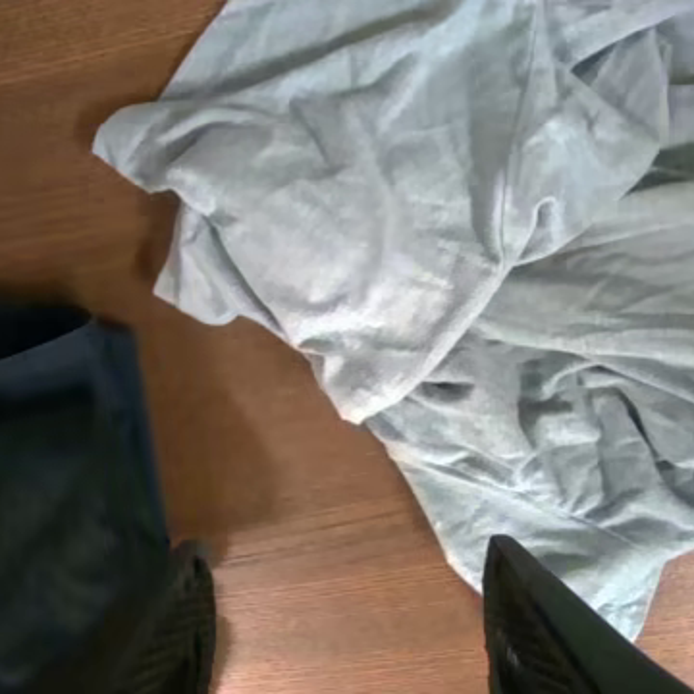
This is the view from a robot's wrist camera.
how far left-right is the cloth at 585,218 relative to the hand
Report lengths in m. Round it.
0.11 m right.
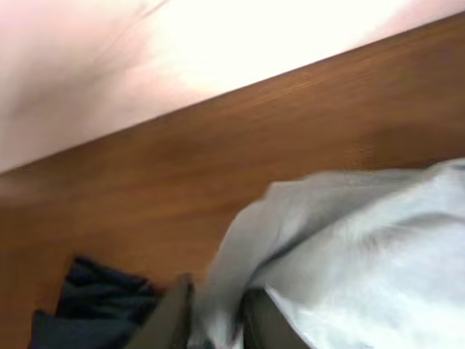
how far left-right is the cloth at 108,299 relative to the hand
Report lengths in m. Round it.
0.14 m left.
